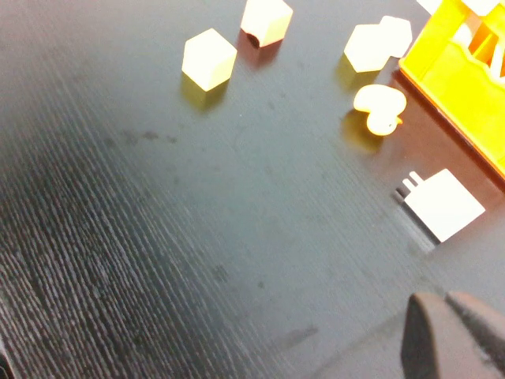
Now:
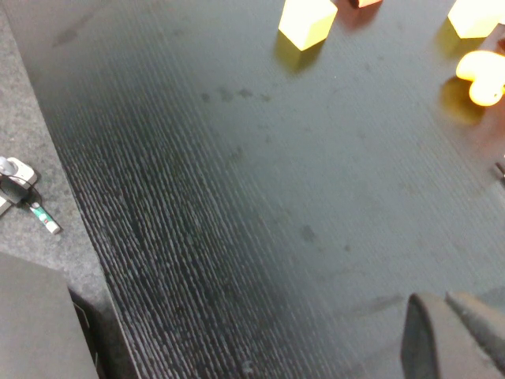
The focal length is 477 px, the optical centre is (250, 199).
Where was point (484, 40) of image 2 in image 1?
[378, 73]
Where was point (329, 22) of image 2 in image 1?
[231, 63]
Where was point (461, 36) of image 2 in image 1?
[357, 71]
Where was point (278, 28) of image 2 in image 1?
[182, 70]
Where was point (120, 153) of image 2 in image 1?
[17, 207]
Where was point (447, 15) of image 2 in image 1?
[343, 51]
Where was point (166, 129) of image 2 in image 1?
[68, 177]
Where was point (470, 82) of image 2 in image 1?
[367, 114]
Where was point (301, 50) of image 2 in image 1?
[205, 90]
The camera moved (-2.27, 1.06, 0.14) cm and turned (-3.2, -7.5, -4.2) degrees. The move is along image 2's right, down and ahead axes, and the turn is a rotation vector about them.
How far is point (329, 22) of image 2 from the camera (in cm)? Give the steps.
In image 1: (231, 63)
Lens distortion: small
Corrected for the turn = (231, 63) rotated by (3.2, 7.5, 4.2) degrees = (305, 34)
Shift in x = 305 − 329 = -24 px
Pixels from centre = 305 − 250 = 55 px
Depth = (focal length × move right − pixels from centre × move ahead) ÷ shift = (477 × (-2.27) − 55 × 0.14) ÷ (-24) = (-1082.79 − 7.7) ÷ (-24) = -1090.49 ÷ (-24) = 45.4 cm
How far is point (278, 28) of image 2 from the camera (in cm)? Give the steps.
In image 1: (182, 70)
Lens distortion: small
Corrected for the turn = (182, 70) rotated by (3.2, 7.5, 4.2) degrees = (255, 40)
Shift in x = 255 − 278 = -23 px
Pixels from centre = 255 − 250 = 5 px
Depth = (focal length × move right − pixels from centre × move ahead) ÷ shift = (477 × (-2.27) − 5 × 0.14) ÷ (-23) = (-1082.79 − 0.7) ÷ (-23) = -1083.49 ÷ (-23) = 47.1 cm
